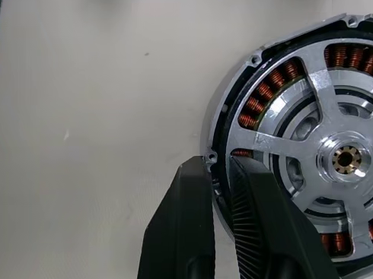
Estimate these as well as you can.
| estimated depth of the motor housing @ (242, 95) | 4.4 inches |
| the surface at (135, 177) range from camera | 4.8 inches |
| the spoked rotor @ (345, 159) distance from viewpoint | 4.4 inches |
| camera range to the surface at (202, 47) | 5.0 inches |
| dist the surface at (208, 46) to the motor housing @ (242, 95) | 1.2 inches |
| distance between the surface at (71, 33) and the spoked rotor @ (345, 159) | 4.5 inches |
